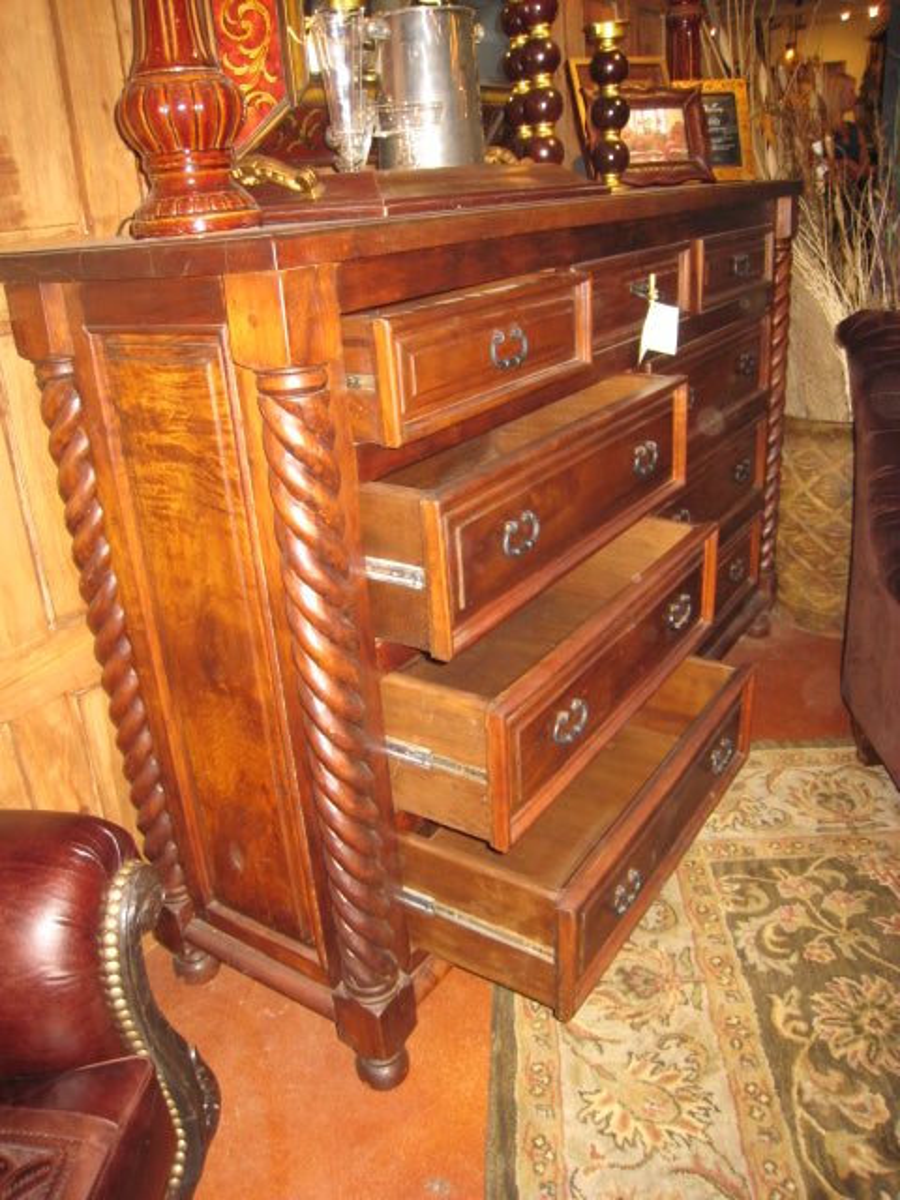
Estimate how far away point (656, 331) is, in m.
1.722
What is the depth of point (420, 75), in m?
1.576
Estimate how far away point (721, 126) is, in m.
2.518
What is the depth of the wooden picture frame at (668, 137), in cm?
223.8
